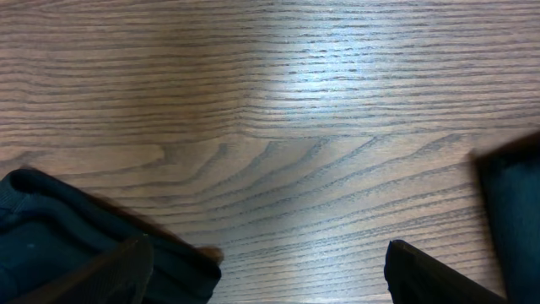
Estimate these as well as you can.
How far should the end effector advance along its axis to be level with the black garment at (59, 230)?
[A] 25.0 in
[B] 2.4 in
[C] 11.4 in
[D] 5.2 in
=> B
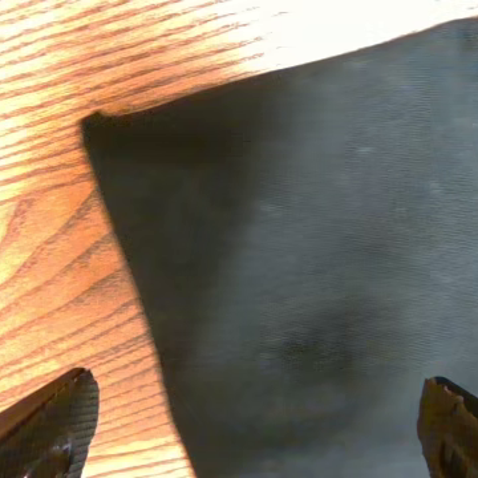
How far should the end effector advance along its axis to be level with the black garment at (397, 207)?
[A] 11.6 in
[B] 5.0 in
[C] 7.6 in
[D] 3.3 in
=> D
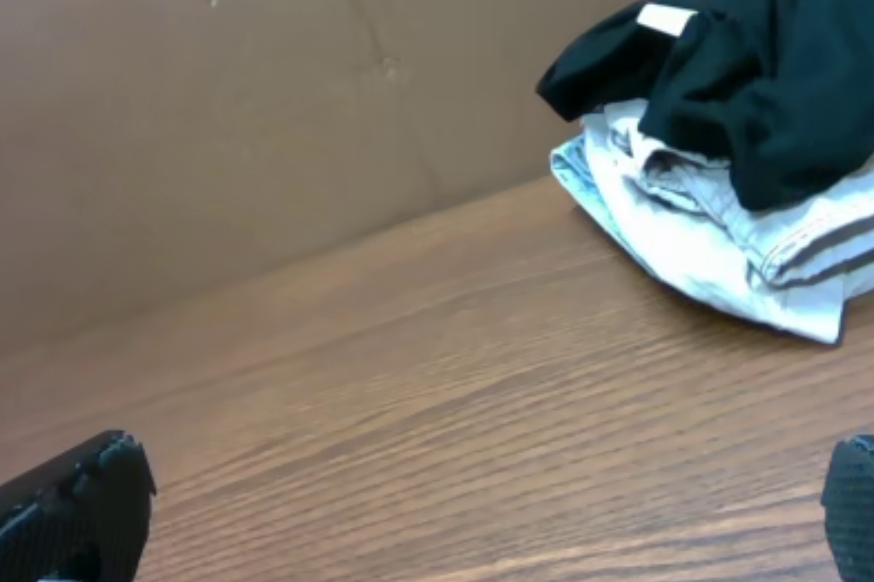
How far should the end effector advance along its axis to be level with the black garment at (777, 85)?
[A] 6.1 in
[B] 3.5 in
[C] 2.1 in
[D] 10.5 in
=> D
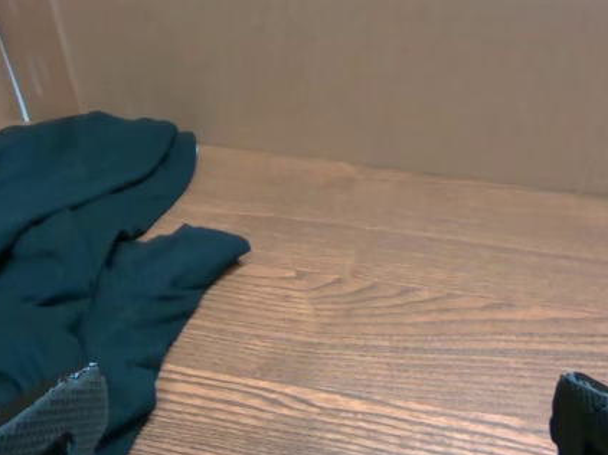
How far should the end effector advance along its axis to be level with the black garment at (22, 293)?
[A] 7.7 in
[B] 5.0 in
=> A
